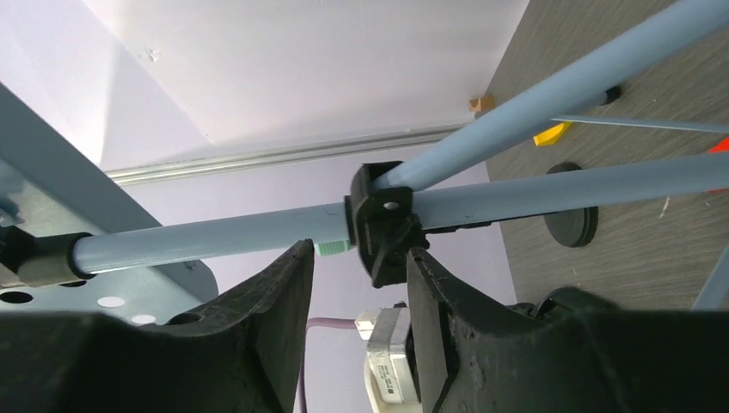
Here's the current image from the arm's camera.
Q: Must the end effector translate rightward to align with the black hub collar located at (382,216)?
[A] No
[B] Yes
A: B
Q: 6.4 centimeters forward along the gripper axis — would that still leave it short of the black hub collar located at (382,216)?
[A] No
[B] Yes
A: A
